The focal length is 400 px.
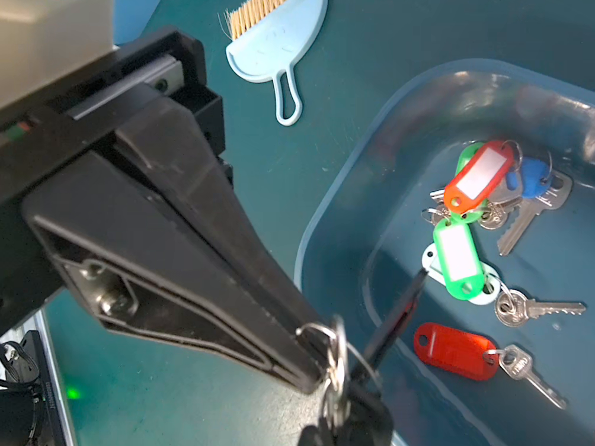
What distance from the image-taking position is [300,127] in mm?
347

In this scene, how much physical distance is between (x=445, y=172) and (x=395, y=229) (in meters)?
0.047

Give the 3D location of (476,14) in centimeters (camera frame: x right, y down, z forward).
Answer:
(12.6, -13.6, 27.9)

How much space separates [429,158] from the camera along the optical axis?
0.858 feet

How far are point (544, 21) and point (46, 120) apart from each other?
283 mm

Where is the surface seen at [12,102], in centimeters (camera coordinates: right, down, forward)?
(-7.0, -2.7, 10.2)

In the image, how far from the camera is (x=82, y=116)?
0.316 ft

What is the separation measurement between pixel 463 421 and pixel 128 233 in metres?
0.205

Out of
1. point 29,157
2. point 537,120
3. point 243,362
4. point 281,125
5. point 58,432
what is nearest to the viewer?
point 29,157

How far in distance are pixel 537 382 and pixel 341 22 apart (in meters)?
0.297

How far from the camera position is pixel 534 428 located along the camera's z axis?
7.75 inches

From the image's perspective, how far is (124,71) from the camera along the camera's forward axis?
11.0 centimetres

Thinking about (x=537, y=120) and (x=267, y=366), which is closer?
(x=267, y=366)

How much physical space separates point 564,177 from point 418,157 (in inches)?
3.23

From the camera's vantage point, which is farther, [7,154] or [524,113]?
[524,113]

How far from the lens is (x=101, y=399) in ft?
1.363

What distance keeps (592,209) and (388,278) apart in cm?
11.9

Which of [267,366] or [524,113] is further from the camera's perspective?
[524,113]

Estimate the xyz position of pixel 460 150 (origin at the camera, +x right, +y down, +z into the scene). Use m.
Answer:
(0.107, -0.044, 0.257)

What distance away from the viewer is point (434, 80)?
0.676 feet

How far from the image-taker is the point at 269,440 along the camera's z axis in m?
0.287

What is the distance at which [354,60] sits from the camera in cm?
33.1

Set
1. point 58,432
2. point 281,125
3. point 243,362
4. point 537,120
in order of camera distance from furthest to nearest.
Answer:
1. point 58,432
2. point 281,125
3. point 537,120
4. point 243,362
